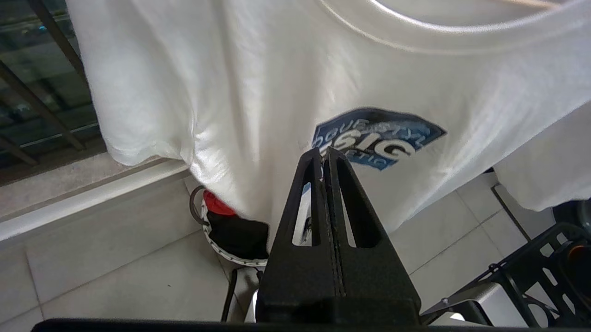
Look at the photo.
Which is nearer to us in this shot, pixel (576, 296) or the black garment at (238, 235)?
pixel (576, 296)
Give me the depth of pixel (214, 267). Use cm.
119.3
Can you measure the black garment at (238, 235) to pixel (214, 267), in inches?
12.0
